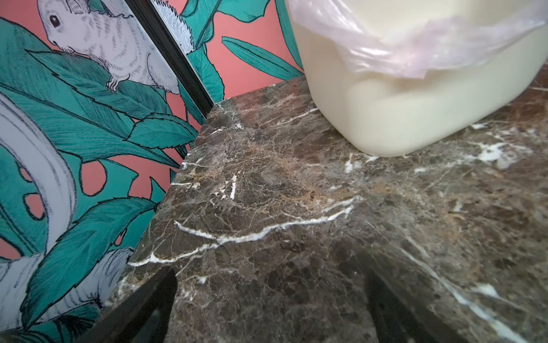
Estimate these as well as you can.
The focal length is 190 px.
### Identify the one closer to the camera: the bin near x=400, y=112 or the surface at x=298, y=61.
the bin near x=400, y=112

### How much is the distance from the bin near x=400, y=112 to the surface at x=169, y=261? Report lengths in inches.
10.9 in

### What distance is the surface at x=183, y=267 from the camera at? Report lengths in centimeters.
21.6 cm

